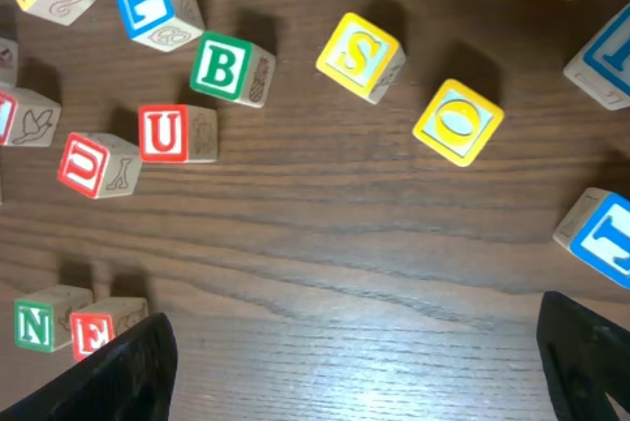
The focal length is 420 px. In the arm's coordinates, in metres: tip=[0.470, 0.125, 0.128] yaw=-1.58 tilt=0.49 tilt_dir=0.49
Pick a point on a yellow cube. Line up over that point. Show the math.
Yellow cube: pixel (461, 119)
Going straight down, the gripper lands at: (407, 248)
Offset right in the picture ~ 0.027 m
Offset up in the picture ~ 0.063 m
Picture right, in the arm's axes = (cos(yaw), sin(yaw)) = (cos(-1.58), sin(-1.58)) = (-0.009, -1.000)
Picture up, in the arm's axes = (-sin(yaw), cos(yaw)) = (1.000, -0.009)
Move = offset right * picture right + offset up * picture up = 0.027 * (-0.009, -1.000) + 0.063 * (1.000, -0.009) = (0.063, -0.028) m
New position = tip + move = (0.470, 0.125) + (0.063, -0.028) = (0.533, 0.097) m
Distance to move = sqrt(0.063**2 + (-0.028)**2) = 0.069 m
Lined up before moving (within 0.02 m)? 0.069 >= 0.02, so no
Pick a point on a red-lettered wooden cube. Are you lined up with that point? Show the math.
Red-lettered wooden cube: pixel (178, 127)
Going straight down, the gripper lands at: (407, 248)
Offset right in the picture ~ -0.115 m
Offset up in the picture ~ 0.064 m
Picture right, in the arm's axes = (cos(yaw), sin(yaw)) = (cos(-1.58), sin(-1.58)) = (-0.009, -1.000)
Picture up, in the arm's axes = (-sin(yaw), cos(yaw)) = (1.000, -0.009)
Move = offset right * picture right + offset up * picture up = -0.115 * (-0.009, -1.000) + 0.064 * (1.000, -0.009) = (0.065, 0.114) m
New position = tip + move = (0.470, 0.125) + (0.065, 0.114) = (0.535, 0.239) m
Distance to move = sqrt(0.065**2 + 0.114**2) = 0.131 m
Lined up (within 0.02 m)? 0.131 >= 0.02, so no
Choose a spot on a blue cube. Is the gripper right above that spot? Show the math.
Blue cube: pixel (609, 232)
Going straight down, the gripper lands at: (407, 248)
Offset right in the picture ~ 0.087 m
Offset up in the picture ~ 0.015 m
Picture right, in the arm's axes = (cos(yaw), sin(yaw)) = (cos(-1.58), sin(-1.58)) = (-0.009, -1.000)
Picture up, in the arm's axes = (-sin(yaw), cos(yaw)) = (1.000, -0.009)
Move = offset right * picture right + offset up * picture up = 0.087 * (-0.009, -1.000) + 0.015 * (1.000, -0.009) = (0.014, -0.087) m
New position = tip + move = (0.470, 0.125) + (0.014, -0.087) = (0.484, 0.038) m
Distance to move = sqrt(0.014**2 + (-0.087)**2) = 0.088 m
Lined up (within 0.02 m)? 0.088 >= 0.02, so no
